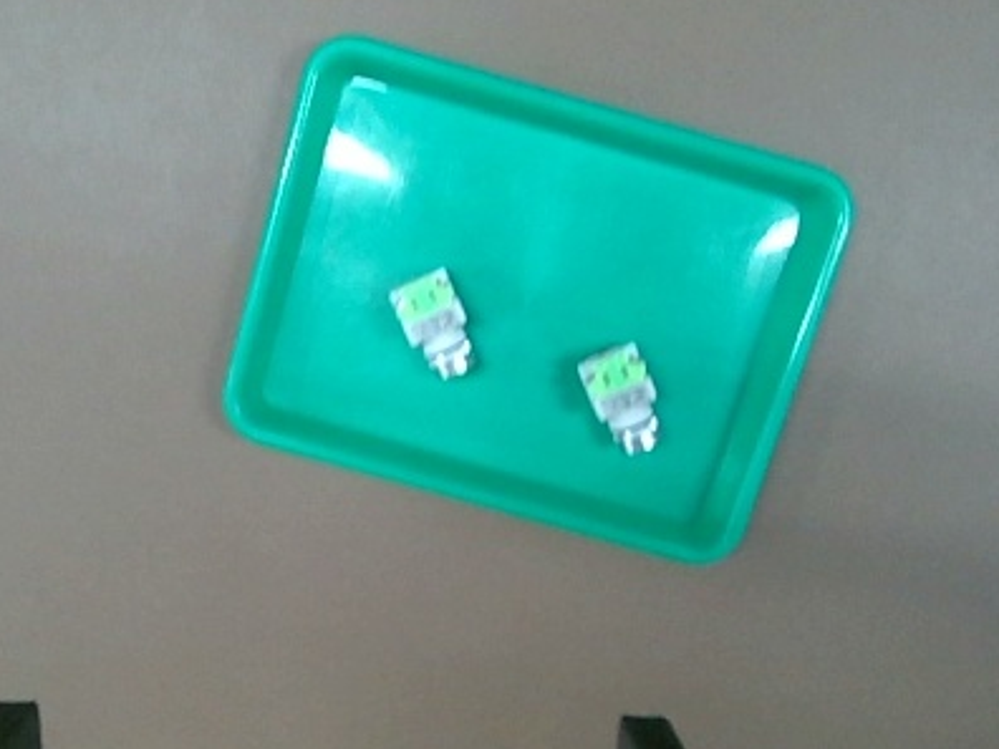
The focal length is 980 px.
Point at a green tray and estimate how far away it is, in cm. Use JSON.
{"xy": [589, 225], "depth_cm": 60.7}
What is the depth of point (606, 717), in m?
0.67
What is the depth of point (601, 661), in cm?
66.1
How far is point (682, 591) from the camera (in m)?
0.65
